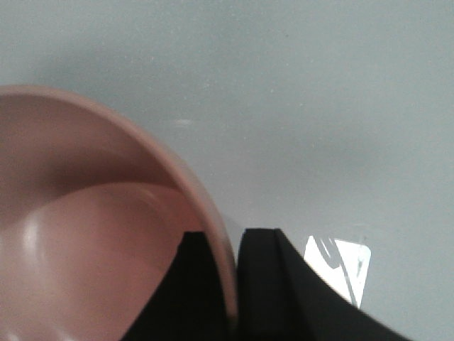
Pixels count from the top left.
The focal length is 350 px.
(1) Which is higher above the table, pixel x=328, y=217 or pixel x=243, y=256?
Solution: It's pixel x=243, y=256.
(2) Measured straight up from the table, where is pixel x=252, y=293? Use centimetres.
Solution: Its height is 10.6 centimetres.
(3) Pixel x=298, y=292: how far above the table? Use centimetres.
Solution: Its height is 11.1 centimetres.
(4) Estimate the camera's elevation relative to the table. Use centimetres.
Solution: The camera is at 19.0 centimetres.
